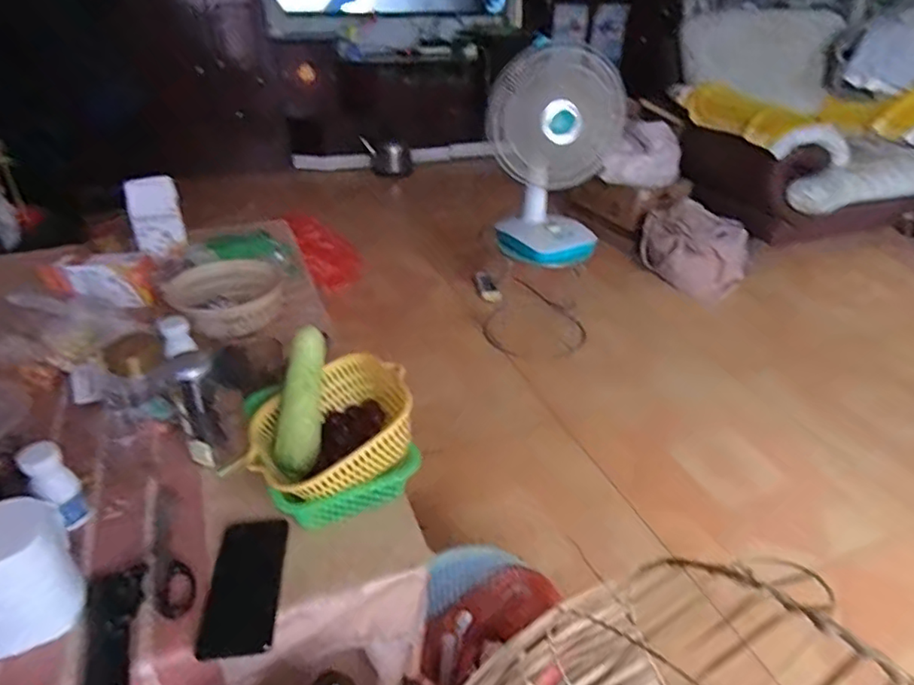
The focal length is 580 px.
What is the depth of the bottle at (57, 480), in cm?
69.5
